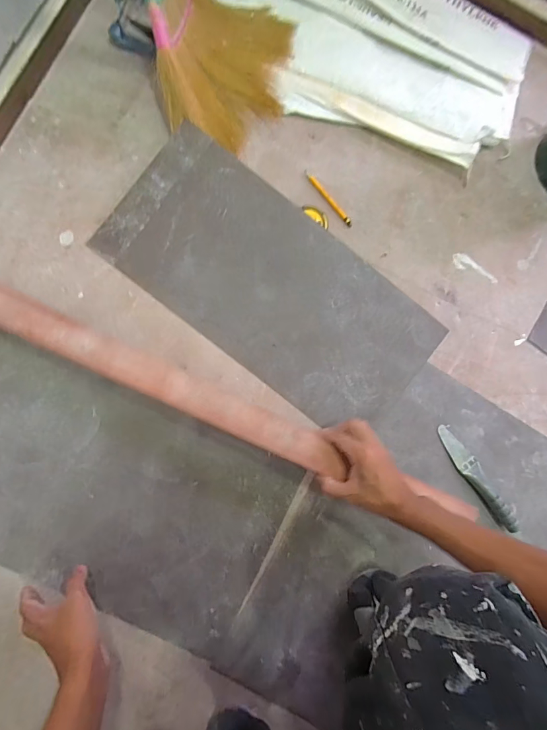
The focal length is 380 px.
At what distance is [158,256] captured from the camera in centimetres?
60.2

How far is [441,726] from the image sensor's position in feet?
0.672

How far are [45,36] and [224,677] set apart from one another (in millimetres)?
1017

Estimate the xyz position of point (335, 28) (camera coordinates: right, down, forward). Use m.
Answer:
(0.110, -0.592, 0.665)

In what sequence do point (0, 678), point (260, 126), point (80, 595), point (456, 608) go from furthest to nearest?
point (260, 126) > point (0, 678) > point (80, 595) > point (456, 608)

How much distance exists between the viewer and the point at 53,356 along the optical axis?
570 mm

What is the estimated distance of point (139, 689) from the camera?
0.543m

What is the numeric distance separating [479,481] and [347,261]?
428mm

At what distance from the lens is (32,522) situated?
541mm

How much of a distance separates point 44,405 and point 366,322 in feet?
1.692

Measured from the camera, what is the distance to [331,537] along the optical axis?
610mm

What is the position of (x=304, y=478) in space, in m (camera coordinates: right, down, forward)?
(0.049, 0.182, 0.607)

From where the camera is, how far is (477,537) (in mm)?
437

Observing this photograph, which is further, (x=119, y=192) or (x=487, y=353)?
(x=487, y=353)

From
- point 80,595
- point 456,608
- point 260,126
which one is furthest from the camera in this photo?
point 260,126

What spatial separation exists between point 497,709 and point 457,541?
0.848 feet

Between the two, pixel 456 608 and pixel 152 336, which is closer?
pixel 456 608

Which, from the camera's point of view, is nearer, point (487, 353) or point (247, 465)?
point (247, 465)

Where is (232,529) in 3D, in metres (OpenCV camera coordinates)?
(-0.063, 0.256, 0.586)

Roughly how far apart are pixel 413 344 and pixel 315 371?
0.172 meters

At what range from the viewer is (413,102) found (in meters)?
0.678

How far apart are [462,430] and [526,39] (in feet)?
2.415

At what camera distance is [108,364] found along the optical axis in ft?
1.737
